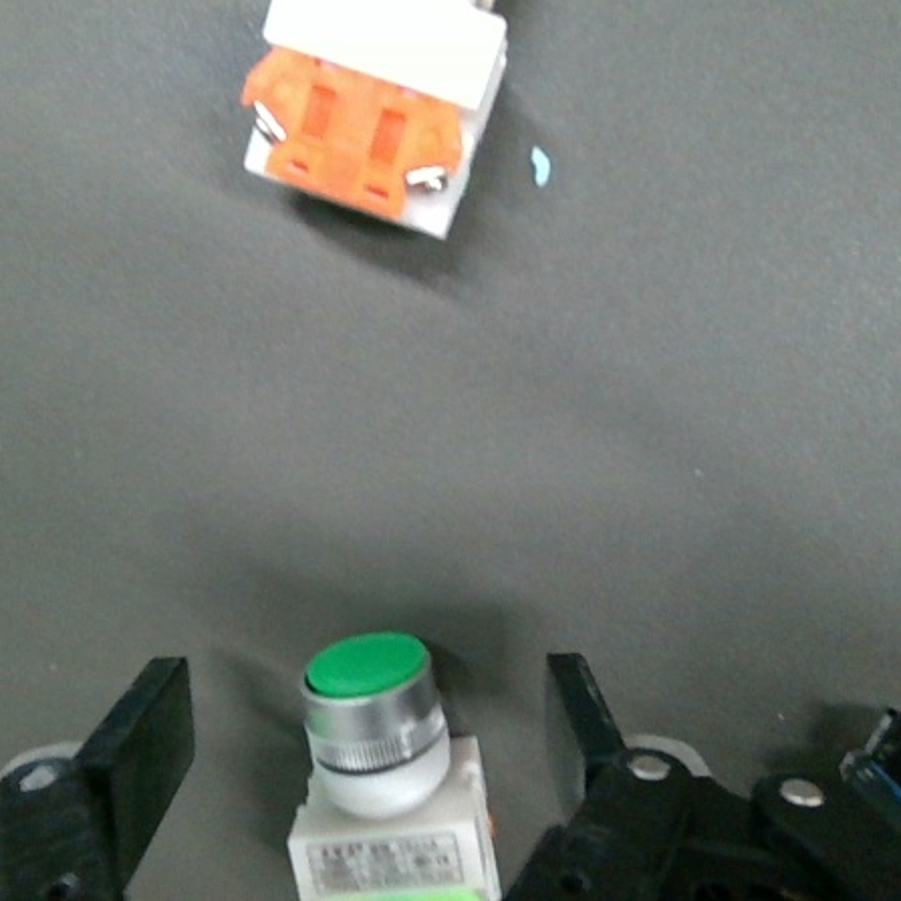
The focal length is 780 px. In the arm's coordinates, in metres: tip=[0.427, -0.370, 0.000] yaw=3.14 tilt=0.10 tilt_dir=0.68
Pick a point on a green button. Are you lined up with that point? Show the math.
Green button: at (379, 760)
Going straight down, the gripper lands at: (370, 721)
Error right in the picture ≈ 0.004 m
Error up in the picture ≈ 0.000 m
Picture right, in the arm's axes = (cos(yaw), sin(yaw)) = (cos(3.14), sin(3.14)) = (-1.000, 0.002)
Picture up, in the arm's axes = (-sin(yaw), cos(yaw)) = (-0.002, -1.000)
Move = error right × picture right + error up × picture up = 0.004 × (-1.000, 0.002) + 0.000 × (-0.002, -1.000) = (-0.004, 0.000) m
Goal = tip + move = (0.427, -0.370) + (-0.004, 0.000) = (0.423, -0.370) m
Distance to move = √((-0.004)² + 0.000²) = 0.004 m
Lined up (within 0.02 m)? 0.004 < 0.02, so yes
